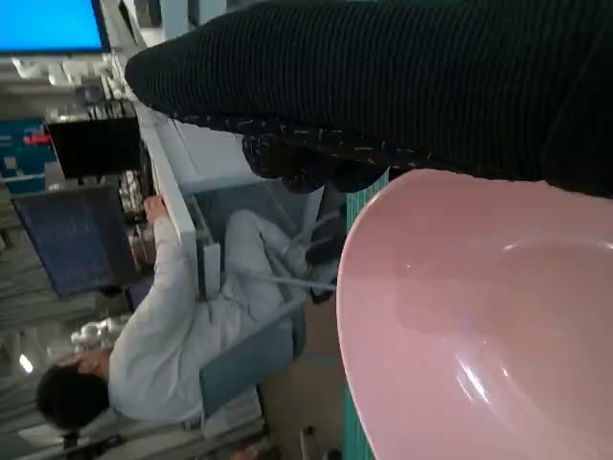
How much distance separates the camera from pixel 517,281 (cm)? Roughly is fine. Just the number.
16
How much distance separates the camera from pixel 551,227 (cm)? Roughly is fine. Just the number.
14
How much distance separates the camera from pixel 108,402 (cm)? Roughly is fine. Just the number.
108
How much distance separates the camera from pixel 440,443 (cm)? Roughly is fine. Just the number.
17
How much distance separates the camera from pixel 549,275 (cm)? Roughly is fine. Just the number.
14
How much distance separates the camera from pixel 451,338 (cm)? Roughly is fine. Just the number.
18
